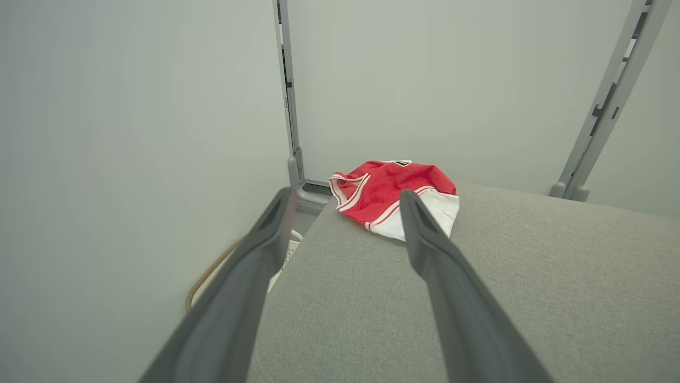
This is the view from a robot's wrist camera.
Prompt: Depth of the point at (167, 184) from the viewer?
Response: 19.6 in.

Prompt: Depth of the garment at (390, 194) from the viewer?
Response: 19.3 in.

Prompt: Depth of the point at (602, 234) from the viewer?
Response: 16.8 in.

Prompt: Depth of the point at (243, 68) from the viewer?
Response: 25.8 in.

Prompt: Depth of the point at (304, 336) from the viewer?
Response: 12.3 in.

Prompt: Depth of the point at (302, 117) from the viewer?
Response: 40.7 in.

